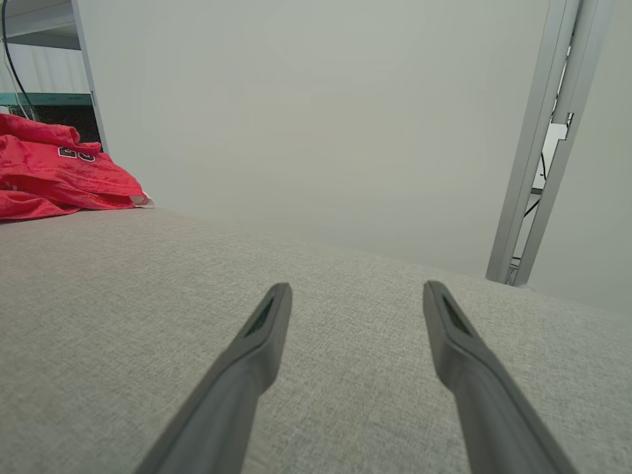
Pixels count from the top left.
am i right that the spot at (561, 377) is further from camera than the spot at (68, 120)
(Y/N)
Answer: N
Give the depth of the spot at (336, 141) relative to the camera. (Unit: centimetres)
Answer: About 56.6 centimetres
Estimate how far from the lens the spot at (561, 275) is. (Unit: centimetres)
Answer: About 45.6 centimetres
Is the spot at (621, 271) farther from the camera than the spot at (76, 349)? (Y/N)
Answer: Y
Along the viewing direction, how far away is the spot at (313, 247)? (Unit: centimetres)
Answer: About 30.6 centimetres
